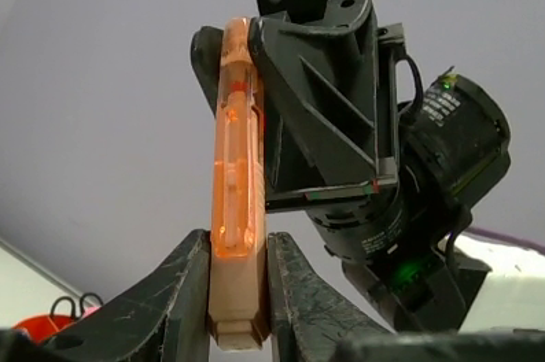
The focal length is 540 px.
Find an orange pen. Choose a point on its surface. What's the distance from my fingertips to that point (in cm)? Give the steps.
Where the fingertips would meet: pixel (240, 241), depth ≈ 14.9 cm
Orange pen: pixel (238, 268), depth ≈ 12.4 cm
Ahead = object depth − fingertip depth = 12.4 − 14.9 = -2.5 cm
Right of the fingertips ≈ 0.0 cm
Down from the fingertips ≈ 0.3 cm
Total distance = √(ahead² + right² + down²) = √((-2.5)² + 0.0² + 0.3²) = 2.5 cm
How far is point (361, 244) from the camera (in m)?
0.303
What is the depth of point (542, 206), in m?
0.698
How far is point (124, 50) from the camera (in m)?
0.810
